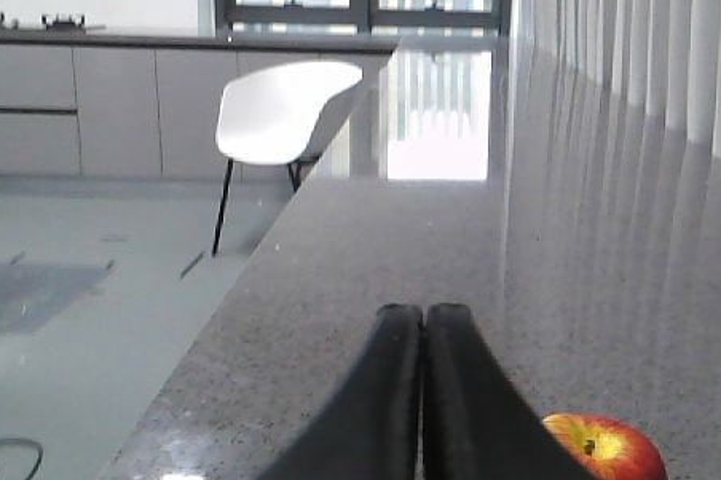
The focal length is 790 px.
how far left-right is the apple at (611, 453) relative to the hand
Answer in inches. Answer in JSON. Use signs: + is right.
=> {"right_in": 4}
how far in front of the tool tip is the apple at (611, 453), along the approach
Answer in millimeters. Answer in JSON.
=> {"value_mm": 194}
